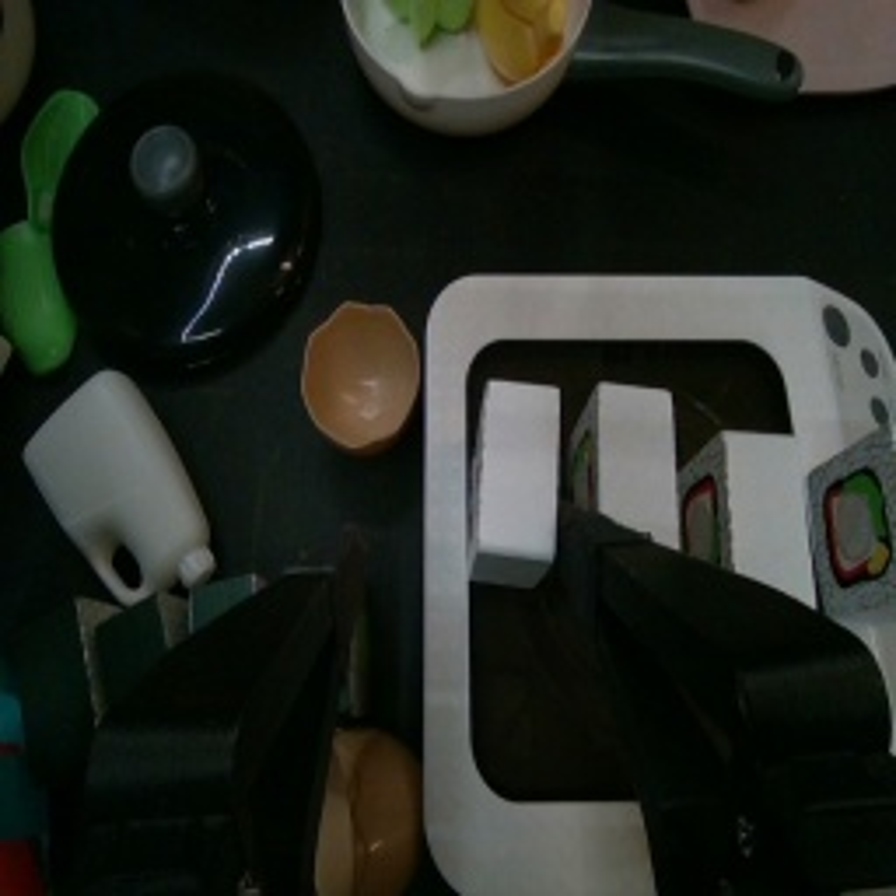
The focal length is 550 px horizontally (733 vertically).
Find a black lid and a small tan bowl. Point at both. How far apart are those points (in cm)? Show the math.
Black lid: at (187, 211), depth ≈ 22.0 cm
Small tan bowl: at (362, 365), depth ≈ 21.5 cm
Offset across the image ≈ 8.6 cm
Depth offset = 22.0 − 21.5 = 0.5 cm
Distance = √(offset across the image² + depth offset²) = √(8.6² + 0.5²) = 8.6 cm
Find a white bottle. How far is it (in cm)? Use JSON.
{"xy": [106, 467], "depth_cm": 19.2}
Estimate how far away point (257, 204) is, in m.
0.228
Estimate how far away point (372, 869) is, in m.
0.148
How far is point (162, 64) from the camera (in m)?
0.266
